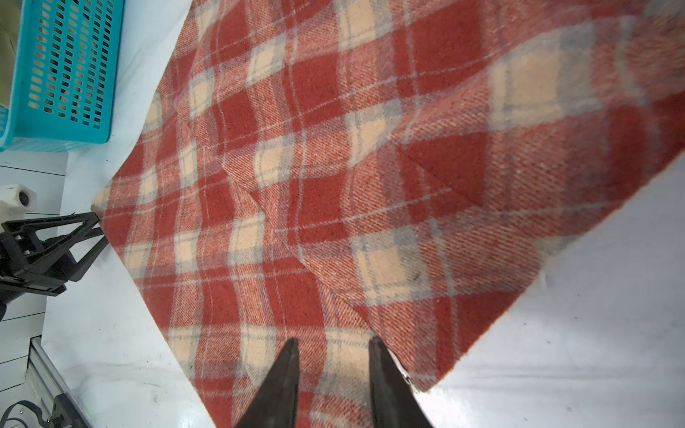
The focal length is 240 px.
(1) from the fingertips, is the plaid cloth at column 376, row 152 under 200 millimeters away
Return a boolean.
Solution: True
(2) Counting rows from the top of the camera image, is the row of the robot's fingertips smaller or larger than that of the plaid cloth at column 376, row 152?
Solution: Larger
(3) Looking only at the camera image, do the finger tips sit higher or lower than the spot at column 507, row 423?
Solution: Higher
